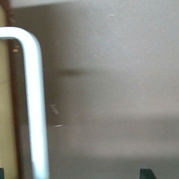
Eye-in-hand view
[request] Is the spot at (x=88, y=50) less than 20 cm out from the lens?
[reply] no
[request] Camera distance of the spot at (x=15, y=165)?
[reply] 18.9 cm
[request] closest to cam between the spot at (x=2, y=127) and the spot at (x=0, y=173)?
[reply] the spot at (x=0, y=173)
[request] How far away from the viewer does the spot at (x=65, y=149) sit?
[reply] 32.6 cm
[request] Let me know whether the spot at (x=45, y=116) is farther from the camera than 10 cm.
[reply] yes
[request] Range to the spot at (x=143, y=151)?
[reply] 30.9 cm
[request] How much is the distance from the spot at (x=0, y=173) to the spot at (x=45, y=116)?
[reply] 18.0 cm
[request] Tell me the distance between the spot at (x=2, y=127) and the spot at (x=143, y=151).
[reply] 20.0 cm
